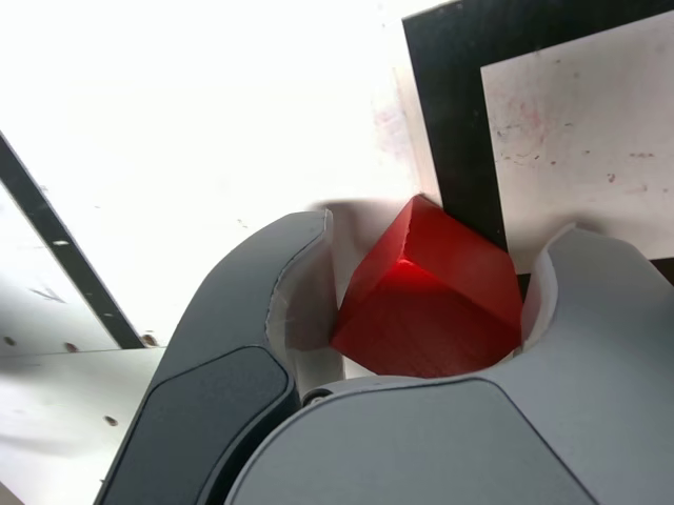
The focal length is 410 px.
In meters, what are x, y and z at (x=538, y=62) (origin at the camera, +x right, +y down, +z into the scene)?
(0.055, -0.052, 0.110)

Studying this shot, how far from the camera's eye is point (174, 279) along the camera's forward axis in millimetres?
191

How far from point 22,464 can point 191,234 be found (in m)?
0.352

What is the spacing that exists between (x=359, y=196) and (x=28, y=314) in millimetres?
217

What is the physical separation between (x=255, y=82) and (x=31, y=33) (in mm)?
87

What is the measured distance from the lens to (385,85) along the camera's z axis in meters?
0.124

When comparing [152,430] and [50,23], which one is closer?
[152,430]

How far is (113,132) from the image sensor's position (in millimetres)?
158

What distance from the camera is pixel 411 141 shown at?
0.130m

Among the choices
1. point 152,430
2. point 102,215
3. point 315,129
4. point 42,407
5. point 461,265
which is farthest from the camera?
point 42,407

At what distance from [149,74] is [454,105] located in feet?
0.341

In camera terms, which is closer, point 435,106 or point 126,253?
point 435,106

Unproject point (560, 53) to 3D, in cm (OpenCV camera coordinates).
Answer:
(6.0, -5.3, 10.8)

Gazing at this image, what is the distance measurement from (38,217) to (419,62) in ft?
0.611

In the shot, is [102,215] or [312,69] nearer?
[312,69]

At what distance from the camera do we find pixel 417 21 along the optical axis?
0.371 feet

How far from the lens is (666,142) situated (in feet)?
0.367

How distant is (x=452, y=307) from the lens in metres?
0.107

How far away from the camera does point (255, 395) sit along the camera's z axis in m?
0.067

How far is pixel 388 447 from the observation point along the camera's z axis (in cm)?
5.3

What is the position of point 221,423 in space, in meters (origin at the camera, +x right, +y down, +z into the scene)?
(-0.017, 0.027, 0.064)

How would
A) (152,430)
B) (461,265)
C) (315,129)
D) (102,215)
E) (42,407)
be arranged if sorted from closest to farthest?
(152,430) < (461,265) < (315,129) < (102,215) < (42,407)

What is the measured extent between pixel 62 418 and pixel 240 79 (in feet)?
0.963
